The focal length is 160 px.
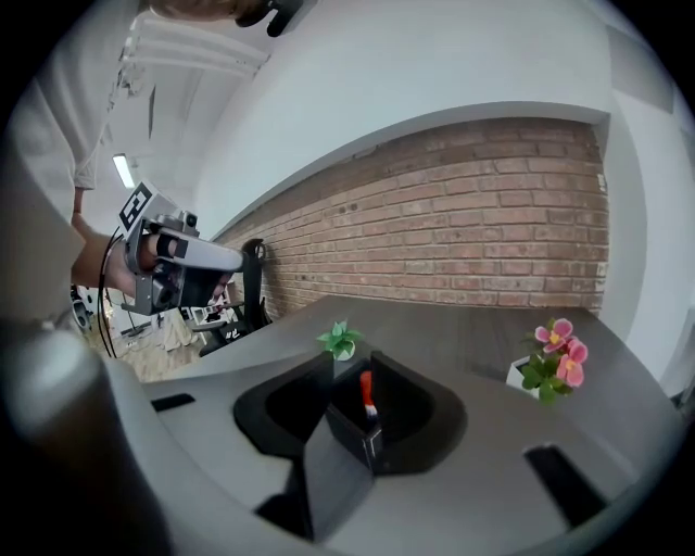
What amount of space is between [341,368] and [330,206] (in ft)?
2.44

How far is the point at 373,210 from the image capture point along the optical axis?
27.24 inches

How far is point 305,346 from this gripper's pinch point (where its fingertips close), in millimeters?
425

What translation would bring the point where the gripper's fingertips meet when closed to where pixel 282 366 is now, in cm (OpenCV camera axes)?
(-17.0, 19.3, 27.8)

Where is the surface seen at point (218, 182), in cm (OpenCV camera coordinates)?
(-157.7, -109.8, 151.7)

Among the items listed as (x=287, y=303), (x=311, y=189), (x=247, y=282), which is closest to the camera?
(x=311, y=189)

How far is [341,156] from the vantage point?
634 millimetres

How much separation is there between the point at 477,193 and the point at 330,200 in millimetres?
656

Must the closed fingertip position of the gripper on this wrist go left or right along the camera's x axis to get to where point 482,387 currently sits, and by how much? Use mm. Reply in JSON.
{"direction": "right", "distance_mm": 261}

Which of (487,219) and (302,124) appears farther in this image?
(302,124)

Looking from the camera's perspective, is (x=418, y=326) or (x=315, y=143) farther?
(x=315, y=143)

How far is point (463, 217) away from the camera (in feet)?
1.63

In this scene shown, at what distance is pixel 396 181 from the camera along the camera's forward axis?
1.974 feet

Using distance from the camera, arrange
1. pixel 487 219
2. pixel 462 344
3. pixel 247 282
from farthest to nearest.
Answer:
pixel 247 282
pixel 487 219
pixel 462 344

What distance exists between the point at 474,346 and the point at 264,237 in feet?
4.90

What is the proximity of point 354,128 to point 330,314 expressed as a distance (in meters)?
0.75

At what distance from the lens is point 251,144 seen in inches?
36.97

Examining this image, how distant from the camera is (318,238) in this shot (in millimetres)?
917

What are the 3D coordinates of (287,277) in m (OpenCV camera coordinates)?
(-0.471, 0.026, 1.194)

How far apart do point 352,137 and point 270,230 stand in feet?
3.12

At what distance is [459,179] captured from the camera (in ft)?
1.54

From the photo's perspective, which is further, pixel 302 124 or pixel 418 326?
pixel 302 124

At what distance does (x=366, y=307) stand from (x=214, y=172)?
257.4 centimetres

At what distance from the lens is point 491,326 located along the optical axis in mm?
393

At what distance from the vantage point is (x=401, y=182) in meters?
0.59

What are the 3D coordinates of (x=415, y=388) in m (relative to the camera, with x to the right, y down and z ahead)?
(0.032, 0.055, 0.067)

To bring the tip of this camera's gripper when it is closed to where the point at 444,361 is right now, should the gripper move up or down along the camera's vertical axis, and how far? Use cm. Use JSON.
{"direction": "down", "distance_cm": 14.9}
